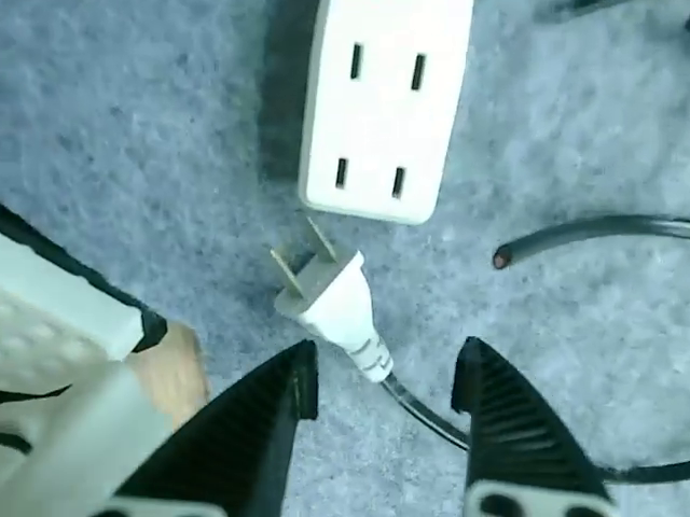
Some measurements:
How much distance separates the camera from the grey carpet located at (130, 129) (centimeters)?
11.5 centimeters
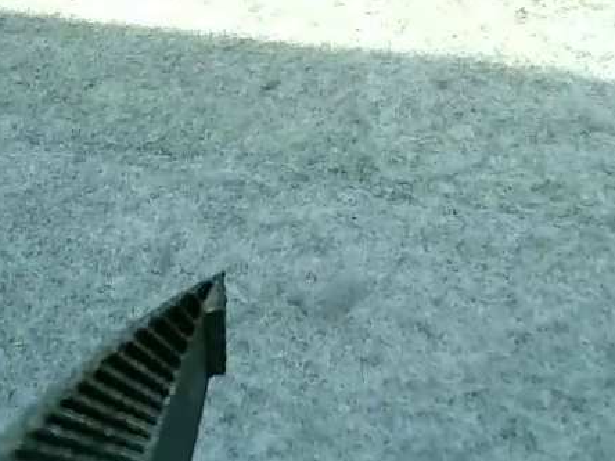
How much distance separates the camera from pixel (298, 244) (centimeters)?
20.2 centimeters
